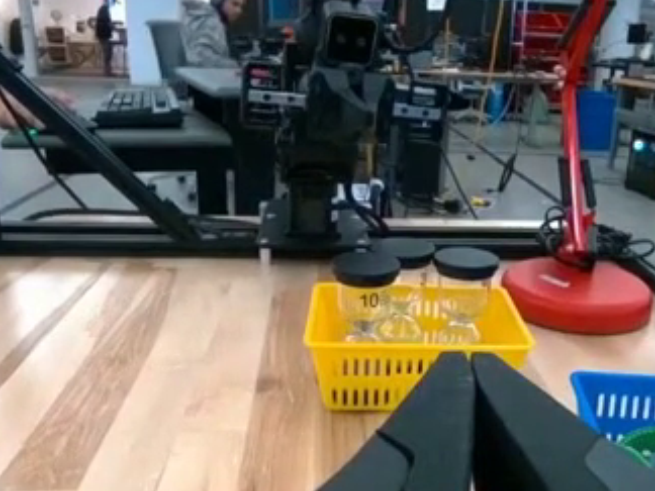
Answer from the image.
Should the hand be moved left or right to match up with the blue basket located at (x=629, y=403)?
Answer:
right
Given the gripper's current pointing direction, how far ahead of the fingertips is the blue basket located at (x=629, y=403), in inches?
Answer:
about 9.9 in
